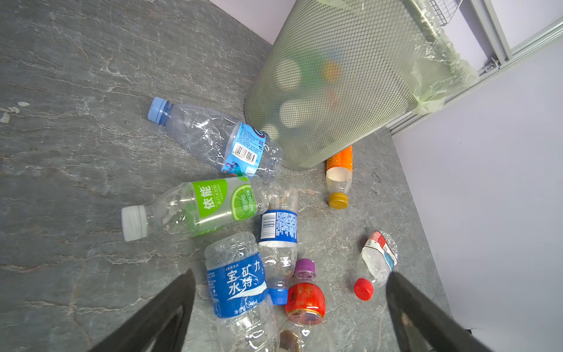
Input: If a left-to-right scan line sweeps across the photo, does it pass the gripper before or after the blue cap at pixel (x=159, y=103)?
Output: After.
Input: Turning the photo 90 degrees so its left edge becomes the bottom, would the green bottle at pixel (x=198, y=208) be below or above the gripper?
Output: Below.
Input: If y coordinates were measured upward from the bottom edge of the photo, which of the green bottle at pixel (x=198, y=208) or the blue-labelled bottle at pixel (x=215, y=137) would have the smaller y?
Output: The green bottle.
